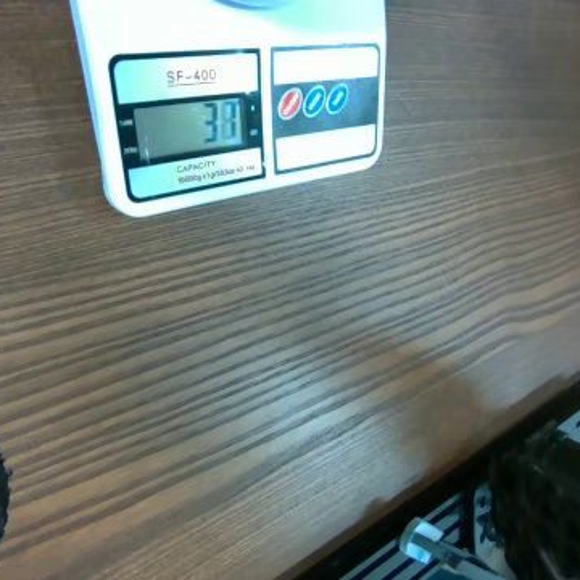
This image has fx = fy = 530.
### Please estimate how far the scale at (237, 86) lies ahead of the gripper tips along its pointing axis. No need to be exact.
16 centimeters or so.

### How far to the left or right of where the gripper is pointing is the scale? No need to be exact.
Roughly 1 centimeter left.

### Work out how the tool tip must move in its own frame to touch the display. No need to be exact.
3 centimeters left, 4 centimeters up and 15 centimeters forward.

